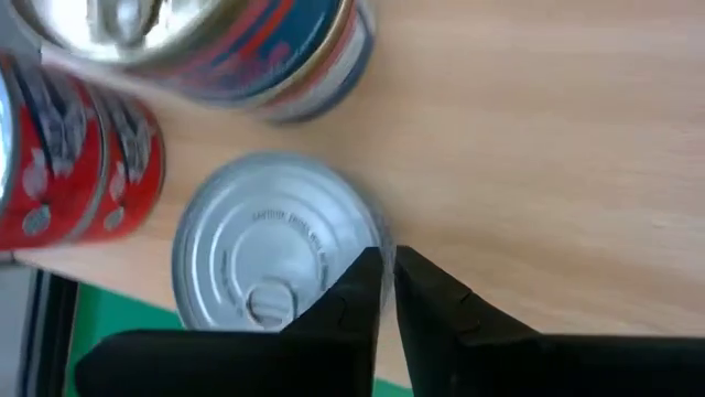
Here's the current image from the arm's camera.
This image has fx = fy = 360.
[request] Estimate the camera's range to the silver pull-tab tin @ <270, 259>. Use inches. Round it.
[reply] Approx. 5 in
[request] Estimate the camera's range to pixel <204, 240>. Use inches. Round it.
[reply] Approx. 5 in
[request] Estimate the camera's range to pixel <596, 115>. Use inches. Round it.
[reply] Approx. 5 in
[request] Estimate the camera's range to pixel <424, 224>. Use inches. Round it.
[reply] Approx. 6 in
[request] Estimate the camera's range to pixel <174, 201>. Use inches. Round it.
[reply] Approx. 7 in
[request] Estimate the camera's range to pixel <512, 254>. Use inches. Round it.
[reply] Approx. 5 in
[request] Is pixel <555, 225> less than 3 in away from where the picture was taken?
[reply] No
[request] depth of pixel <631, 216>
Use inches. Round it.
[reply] Approx. 5 in
